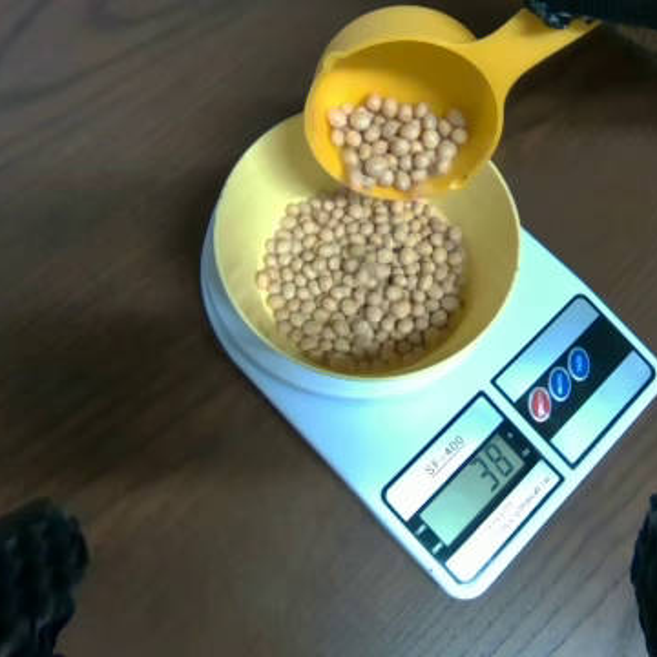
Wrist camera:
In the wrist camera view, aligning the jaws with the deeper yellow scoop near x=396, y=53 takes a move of 1.0 cm to the right and 6.9 cm up.
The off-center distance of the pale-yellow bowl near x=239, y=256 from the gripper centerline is 5.2 cm to the left.
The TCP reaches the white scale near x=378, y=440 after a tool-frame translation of 0.7 cm to the right, 8.9 cm down and 14.6 cm forward.
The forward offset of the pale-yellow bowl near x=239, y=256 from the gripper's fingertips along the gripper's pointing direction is 16.6 cm.
